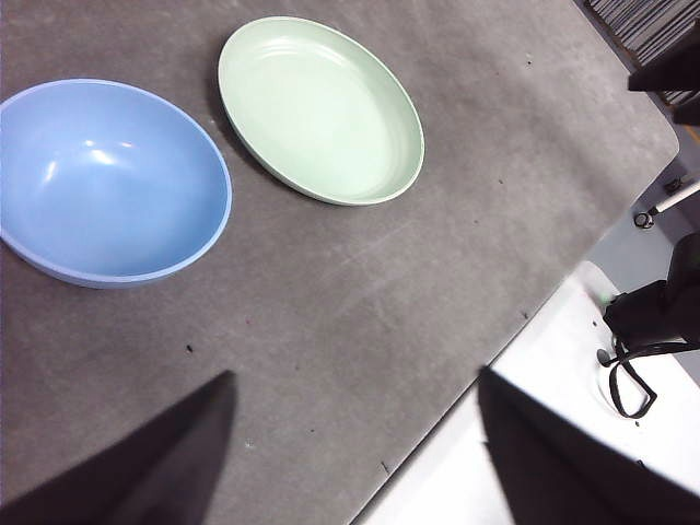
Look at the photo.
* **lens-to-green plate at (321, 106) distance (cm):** 47
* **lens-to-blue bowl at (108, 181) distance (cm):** 33
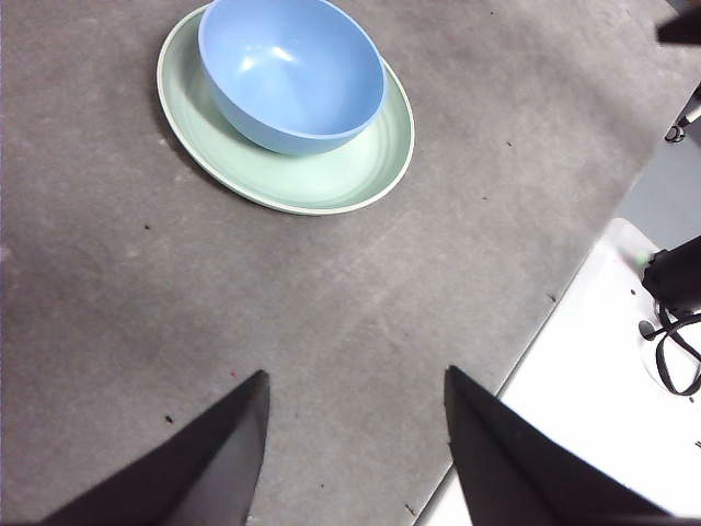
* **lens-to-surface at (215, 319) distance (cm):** 32
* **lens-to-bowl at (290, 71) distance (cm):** 41
